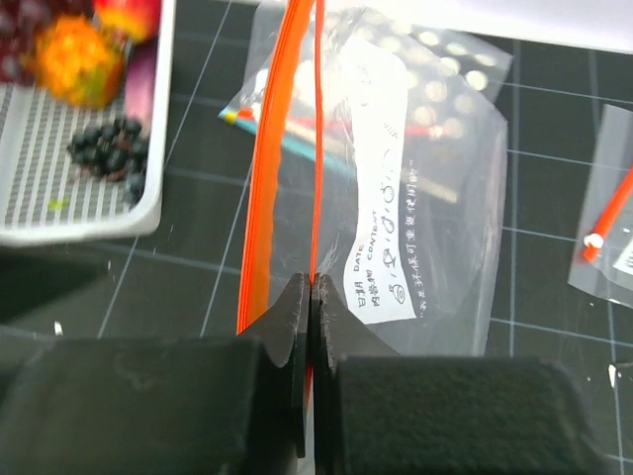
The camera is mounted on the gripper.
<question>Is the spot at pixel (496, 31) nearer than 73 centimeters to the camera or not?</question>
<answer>yes</answer>
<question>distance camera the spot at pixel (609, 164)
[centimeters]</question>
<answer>47.3 centimeters</answer>
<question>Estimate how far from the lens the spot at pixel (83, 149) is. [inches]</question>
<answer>17.1 inches</answer>
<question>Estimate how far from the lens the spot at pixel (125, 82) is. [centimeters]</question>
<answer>48.0 centimeters</answer>
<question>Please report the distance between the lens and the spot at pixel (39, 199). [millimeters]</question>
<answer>449 millimeters</answer>
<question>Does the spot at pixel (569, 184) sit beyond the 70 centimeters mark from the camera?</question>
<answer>no</answer>
